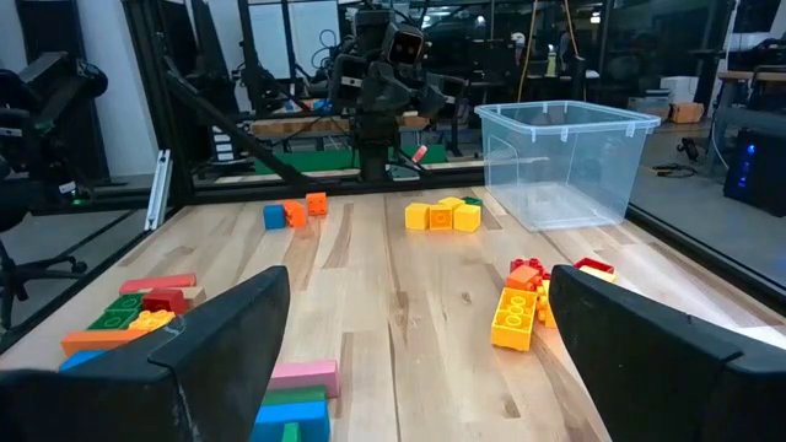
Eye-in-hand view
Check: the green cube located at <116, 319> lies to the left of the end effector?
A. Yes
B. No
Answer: A. Yes
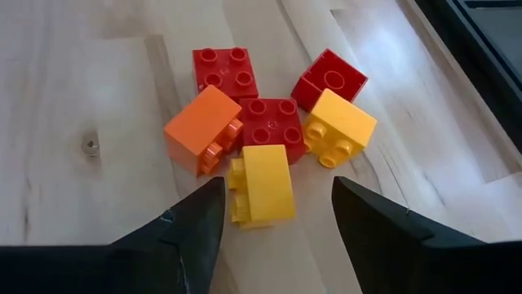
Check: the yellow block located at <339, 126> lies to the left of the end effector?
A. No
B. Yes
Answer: A. No
